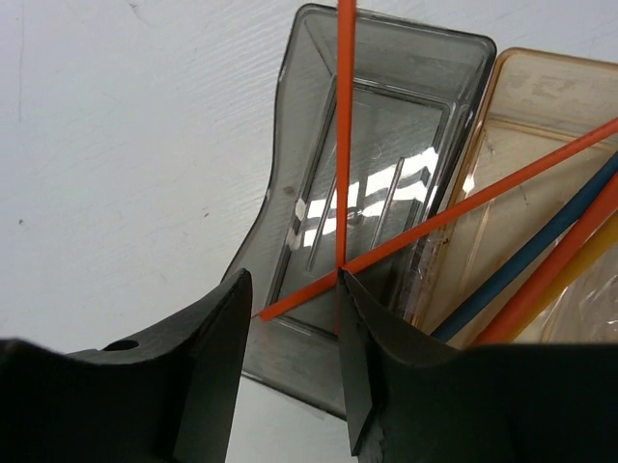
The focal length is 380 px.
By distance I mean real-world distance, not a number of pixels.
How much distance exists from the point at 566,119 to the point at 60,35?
31.9 cm

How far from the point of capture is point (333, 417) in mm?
223

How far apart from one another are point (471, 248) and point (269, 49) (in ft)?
0.537

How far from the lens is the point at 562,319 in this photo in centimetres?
18.9

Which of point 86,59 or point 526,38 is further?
point 86,59

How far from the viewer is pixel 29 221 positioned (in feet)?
0.907

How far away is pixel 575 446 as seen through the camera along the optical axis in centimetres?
2.9

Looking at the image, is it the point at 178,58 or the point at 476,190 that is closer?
the point at 476,190

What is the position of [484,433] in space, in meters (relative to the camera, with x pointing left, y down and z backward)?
(-0.016, 0.018, -0.034)

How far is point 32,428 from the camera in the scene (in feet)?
0.122

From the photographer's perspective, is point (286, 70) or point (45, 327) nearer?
point (286, 70)

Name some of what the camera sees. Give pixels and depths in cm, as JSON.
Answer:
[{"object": "amber bin", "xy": [541, 126], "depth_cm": 19.1}, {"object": "smoky grey bin", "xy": [386, 193], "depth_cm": 21.1}]

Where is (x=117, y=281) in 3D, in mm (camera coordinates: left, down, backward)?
(132, 30, -259)

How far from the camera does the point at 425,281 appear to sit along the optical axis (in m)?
0.167

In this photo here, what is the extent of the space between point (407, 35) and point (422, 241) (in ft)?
0.281

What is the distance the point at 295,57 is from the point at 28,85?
229 millimetres

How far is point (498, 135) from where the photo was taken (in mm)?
197

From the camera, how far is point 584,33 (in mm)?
184
